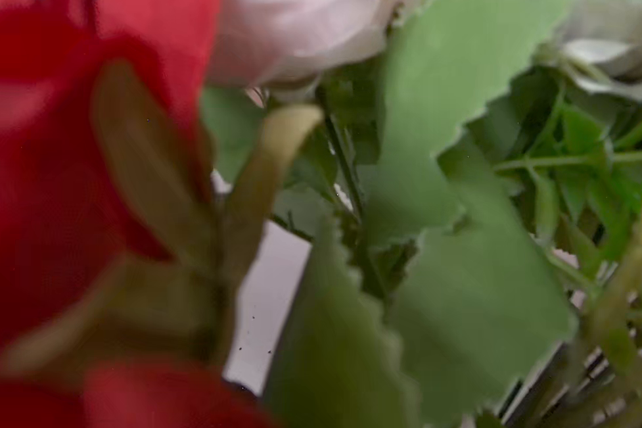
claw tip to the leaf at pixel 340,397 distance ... 43 millimetres
